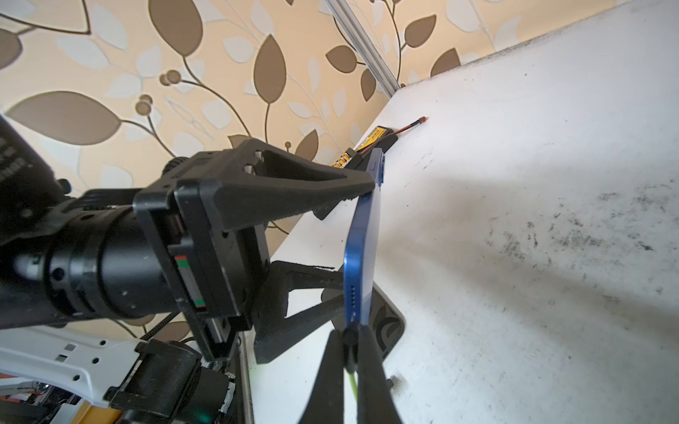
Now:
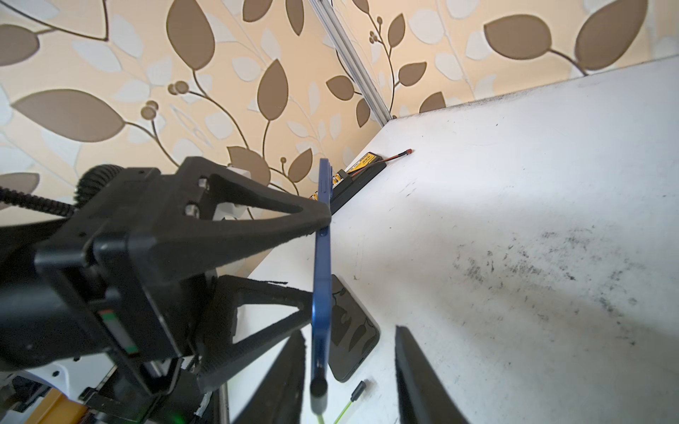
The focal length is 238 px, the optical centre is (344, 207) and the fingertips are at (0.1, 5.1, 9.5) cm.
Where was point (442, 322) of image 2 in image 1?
[477, 309]
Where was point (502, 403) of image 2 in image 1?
[564, 407]
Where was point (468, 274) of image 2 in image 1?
[505, 251]
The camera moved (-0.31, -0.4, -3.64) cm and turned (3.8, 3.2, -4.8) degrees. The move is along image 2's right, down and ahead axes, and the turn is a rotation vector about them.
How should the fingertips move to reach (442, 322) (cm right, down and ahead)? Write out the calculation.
In image 1: (477, 309)
Lens distortion: small, but non-square pixels can throw off triangulation
Depth by eye ≈ 25.4 cm
Right of the camera ≈ 10.4 cm
Down from the camera ≈ 11.4 cm
From the fingertips = (right, down, depth) - fingertips = (10.4, 11.4, 25.4) - (0.1, 5.1, 9.5) = (10.3, 6.3, 15.9) cm
Between the fingers? no
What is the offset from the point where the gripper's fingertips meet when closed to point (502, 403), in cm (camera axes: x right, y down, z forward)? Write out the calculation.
In image 1: (564, 407)
Lens distortion: small
Corrected for the turn = (564, 407) rotated by (-3.8, -3.2, 4.8) degrees = (535, 443)
Disparity in y = 443 - 403 = 40 px
Pixels from centre = 443 - 207 = 236 px
Depth = (focal length × move down - pixels from centre × move ahead) / disparity = (238 × (-0.4) - 236 × (-3.64)) / 40 = (-95.2 - (-859.04)) / 40 = 763.84 / 40 = 19.1 cm
Right of the camera ≈ 12.6 cm
Down from the camera ≈ 14.7 cm
From the fingertips = (right, down, depth) - fingertips = (12.6, 14.7, 19.1) - (0.1, 5.1, 9.5) = (12.5, 9.6, 9.6) cm
Between the fingers? no
